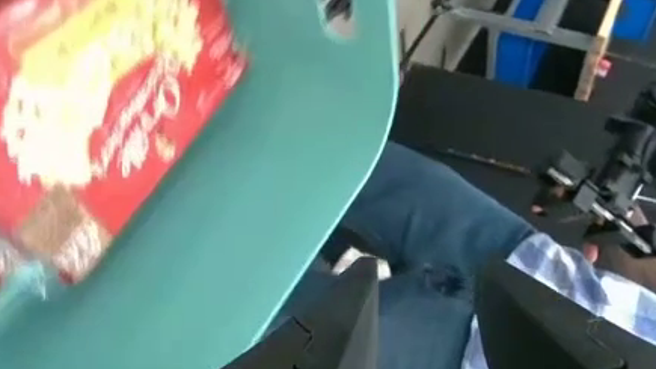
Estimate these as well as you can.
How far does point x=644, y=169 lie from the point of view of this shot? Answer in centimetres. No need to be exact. About 54cm
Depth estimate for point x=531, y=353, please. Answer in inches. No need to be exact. About 3in
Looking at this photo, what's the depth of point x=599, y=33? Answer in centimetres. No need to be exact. About 237cm
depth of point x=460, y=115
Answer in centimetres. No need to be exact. About 246cm
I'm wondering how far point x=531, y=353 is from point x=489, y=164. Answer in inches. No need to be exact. About 89in
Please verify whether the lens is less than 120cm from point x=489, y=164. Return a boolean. False
